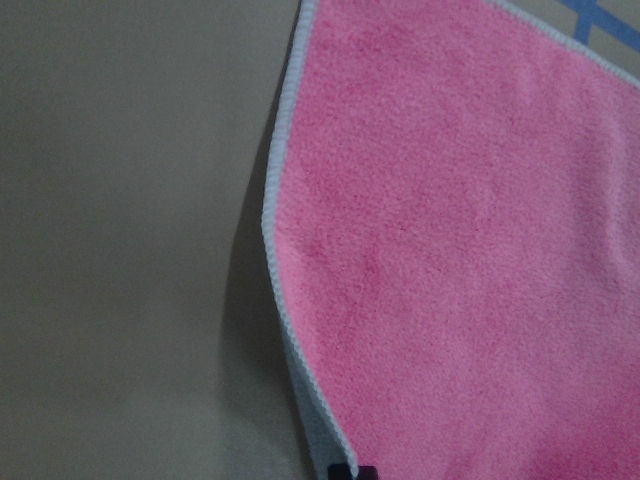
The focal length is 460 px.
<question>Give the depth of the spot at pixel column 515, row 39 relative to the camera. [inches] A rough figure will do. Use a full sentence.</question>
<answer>From the look of it, the spot at pixel column 515, row 39 is 9 inches from the camera.</answer>
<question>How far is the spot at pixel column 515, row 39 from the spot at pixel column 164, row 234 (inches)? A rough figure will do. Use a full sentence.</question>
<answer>In the real scene, the spot at pixel column 515, row 39 and the spot at pixel column 164, row 234 are separated by 7 inches, point to point.</answer>
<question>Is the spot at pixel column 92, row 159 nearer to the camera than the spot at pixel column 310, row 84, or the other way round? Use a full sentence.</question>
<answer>From the camera's viewpoint, the closer of the spot at pixel column 310, row 84 and the spot at pixel column 92, row 159 is the spot at pixel column 92, row 159.</answer>
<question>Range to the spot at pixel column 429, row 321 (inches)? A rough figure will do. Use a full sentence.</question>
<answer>The depth at the spot at pixel column 429, row 321 is 8 inches.</answer>
